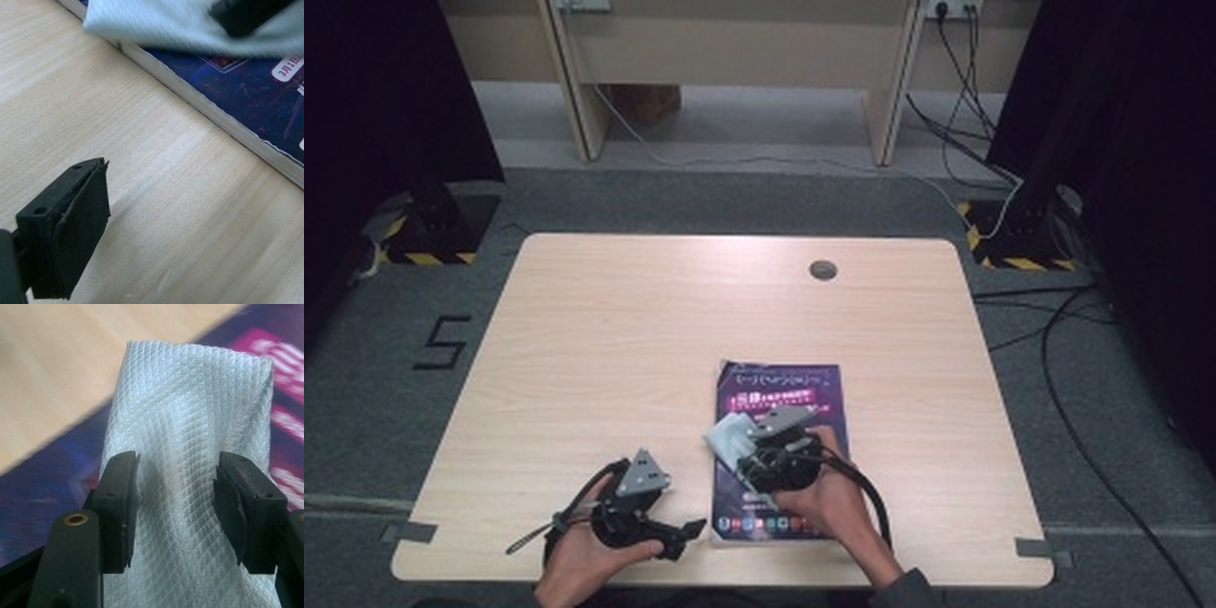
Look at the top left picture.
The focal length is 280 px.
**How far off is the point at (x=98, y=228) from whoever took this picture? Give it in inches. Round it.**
around 3 inches

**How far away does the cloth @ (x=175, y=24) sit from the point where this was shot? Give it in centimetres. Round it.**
around 14 centimetres

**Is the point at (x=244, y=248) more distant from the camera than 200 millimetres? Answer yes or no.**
no

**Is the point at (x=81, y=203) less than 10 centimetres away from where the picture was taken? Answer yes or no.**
yes

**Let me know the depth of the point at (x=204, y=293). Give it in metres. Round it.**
around 0.10 metres

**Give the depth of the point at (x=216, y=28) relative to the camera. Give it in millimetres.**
around 138 millimetres

